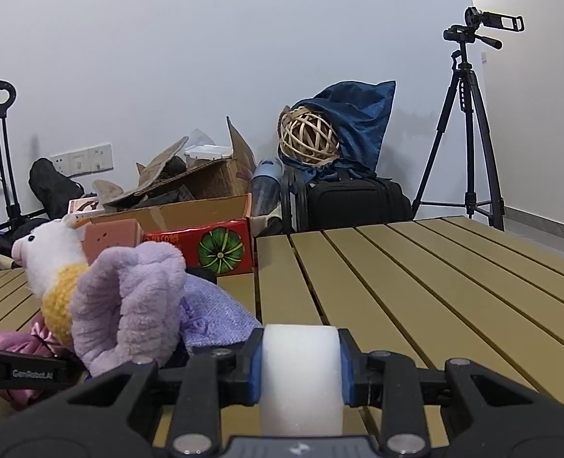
So how far away from us is the spot at (241, 199) in this picture?
Answer: It's 69 centimeters away.
how far apart the spot at (389, 158) and the tripod seen at (466, 134)
Answer: Around 34 centimeters, point to point.
Depth of the tripod seen at (466, 134) from the viewer?
Answer: Depth: 99 centimeters.
how much further back is the spot at (554, 162) compared to the spot at (21, 108)
Answer: About 90 centimeters further away.
The spot at (389, 158) nearer to the lens than the purple cloth seen at (129, 305)? (yes/no)
Answer: No
The spot at (34, 164) farther than the spot at (365, 214) by?
Answer: Something like 22 centimeters.
The spot at (437, 43) — depth?
Answer: 120 centimeters or so.
